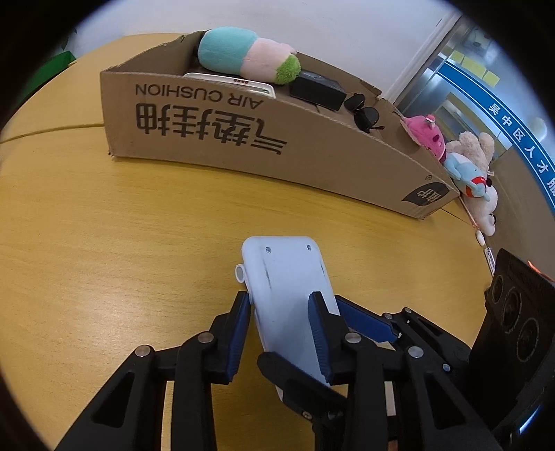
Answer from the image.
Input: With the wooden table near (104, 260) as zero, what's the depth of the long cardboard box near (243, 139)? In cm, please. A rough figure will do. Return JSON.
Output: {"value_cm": 4}
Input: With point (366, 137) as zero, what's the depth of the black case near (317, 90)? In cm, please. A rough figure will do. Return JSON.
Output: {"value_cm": 16}
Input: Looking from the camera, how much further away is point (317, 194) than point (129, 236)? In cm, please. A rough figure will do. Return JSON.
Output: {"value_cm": 9}
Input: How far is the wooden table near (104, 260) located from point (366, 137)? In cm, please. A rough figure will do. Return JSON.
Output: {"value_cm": 23}
